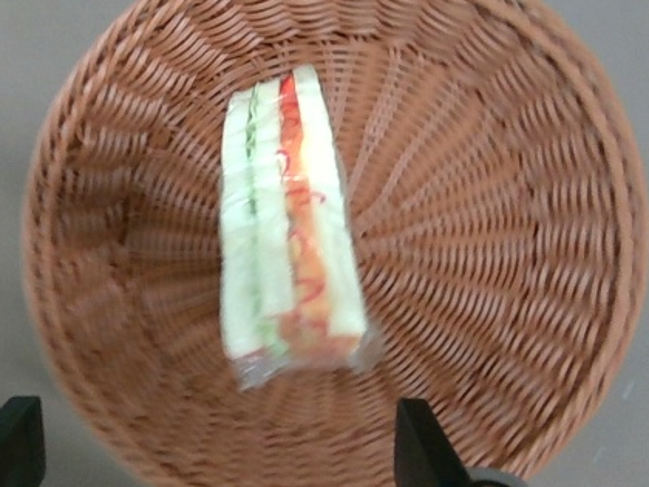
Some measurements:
**Question:** Give the depth of the round reddish-brown wicker basket at column 496, row 115 relative to the camera. Tell me briefly.
**Answer:** 0.315 m, roughly.

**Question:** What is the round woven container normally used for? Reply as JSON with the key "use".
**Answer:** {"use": "holding or carrying items"}

**Question:** Checking: how far is point column 303, row 444 from my camera right now? Answer in a sentence.
**Answer:** Point column 303, row 444 sits about 0.338 m away.

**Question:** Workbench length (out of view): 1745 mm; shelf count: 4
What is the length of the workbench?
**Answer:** The workbench is 1745 mm long.

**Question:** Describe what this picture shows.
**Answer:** A sandwich in clear plastic wrapping lies in a round brown wicker basket on a grey surface, with dark gripper fingers at the bottom edge.

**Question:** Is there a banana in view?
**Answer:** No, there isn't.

**Question:** In this photo, does point column 201, row 478 lie less than 0.2 m from the point the shot was taken from? Write 1 for yes and 0 for no.
**Answer:** 0

**Question:** What distance separates point column 104, row 241 from the camera? Tell me briefly.
**Answer:** 0.306 m or so.

